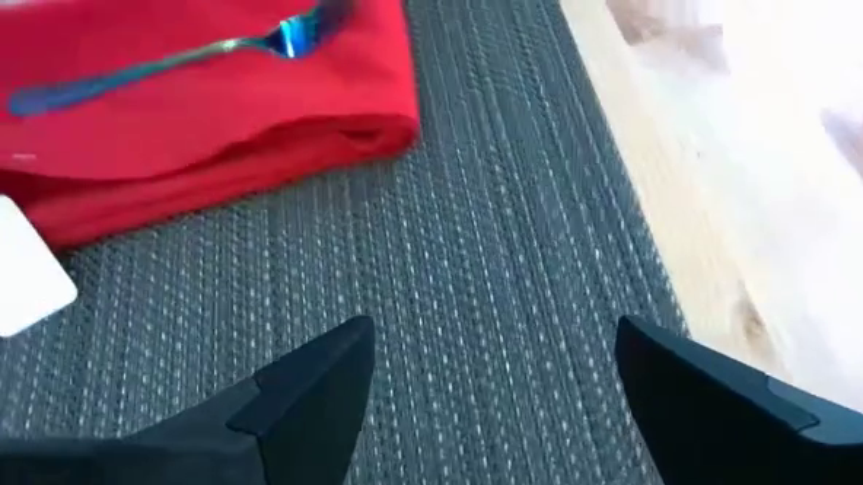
**Question:** Along the gripper's pointing direction, would the white tag located at (37, 286) lie beyond a 4 cm advance? Reply YES or NO.
**Answer:** YES

**Question:** Is the white tag located at (37, 286) found on the right side of the jaws from the camera's view? Reply YES or NO.
**Answer:** NO

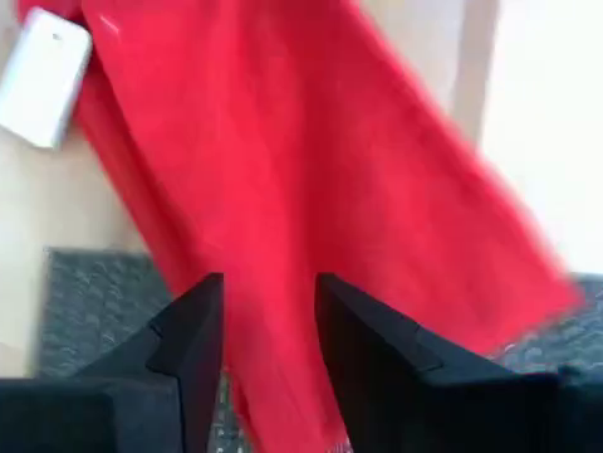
**Question:** Along the gripper's pointing direction, would the white tag located at (40, 82) lie beyond a 24 cm advance? Reply YES or NO.
**Answer:** NO

**Question:** Is the white tag located at (40, 82) found on the right side of the jaws from the camera's view? Reply YES or NO.
**Answer:** NO

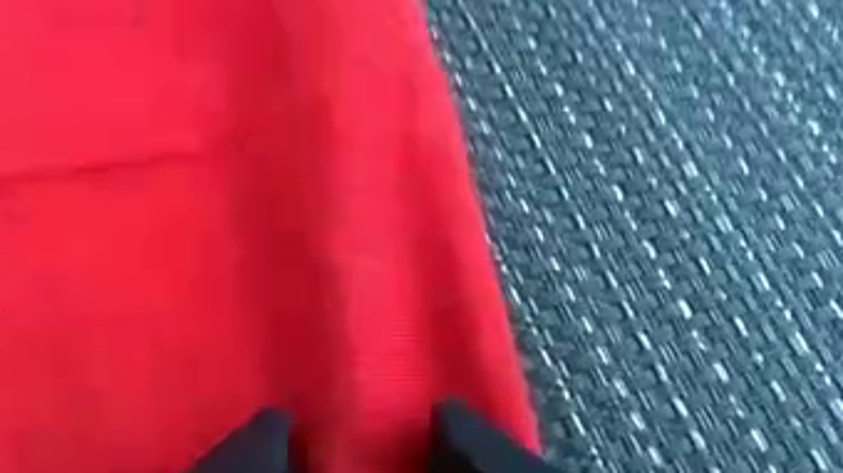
**Question:** Is the red napkin located at (90, 219) found on the right side of the jaws from the camera's view? Reply YES or NO.
**Answer:** NO

